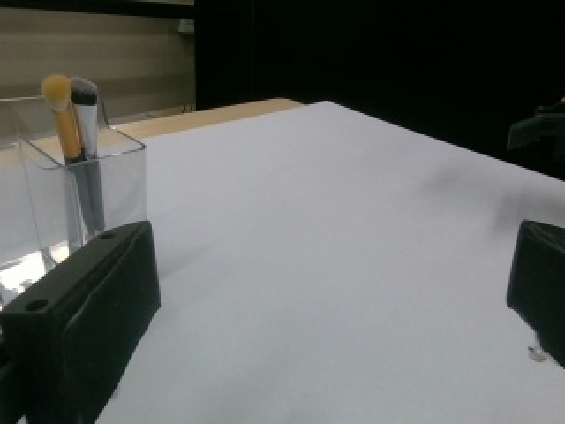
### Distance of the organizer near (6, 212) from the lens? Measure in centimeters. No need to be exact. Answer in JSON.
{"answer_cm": 17}

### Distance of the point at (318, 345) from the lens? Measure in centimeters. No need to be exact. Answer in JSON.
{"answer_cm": 23}

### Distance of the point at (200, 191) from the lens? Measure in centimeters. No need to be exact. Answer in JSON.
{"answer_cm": 36}

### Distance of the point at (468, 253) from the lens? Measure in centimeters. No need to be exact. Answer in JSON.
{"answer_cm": 34}

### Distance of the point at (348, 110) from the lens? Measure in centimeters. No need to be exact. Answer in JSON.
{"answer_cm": 68}

